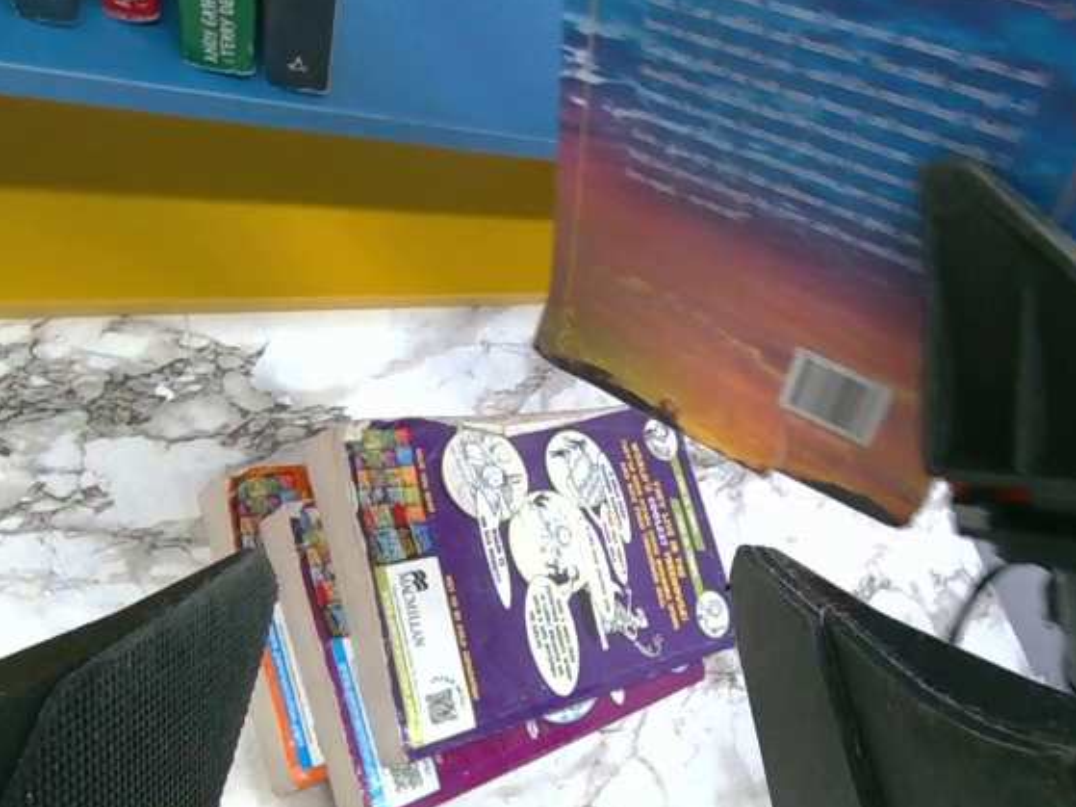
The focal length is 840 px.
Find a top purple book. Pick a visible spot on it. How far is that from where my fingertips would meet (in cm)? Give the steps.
Where the fingertips would meet: pixel (500, 565), depth ≈ 14.9 cm
Top purple book: pixel (547, 567), depth ≈ 36.2 cm
Ahead = object depth − fingertip depth = 36.2 − 14.9 = 21.3 cm
Right of the fingertips ≈ 1.0 cm
Down from the fingertips ≈ 2.7 cm
Total distance = √(ahead² + right² + down²) = √(21.3² + 1.0² + 2.7²) = 21.5 cm
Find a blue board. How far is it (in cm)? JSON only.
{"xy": [445, 51], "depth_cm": 34.3}
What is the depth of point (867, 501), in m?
0.27
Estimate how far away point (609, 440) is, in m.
0.41
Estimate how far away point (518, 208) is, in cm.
53.8
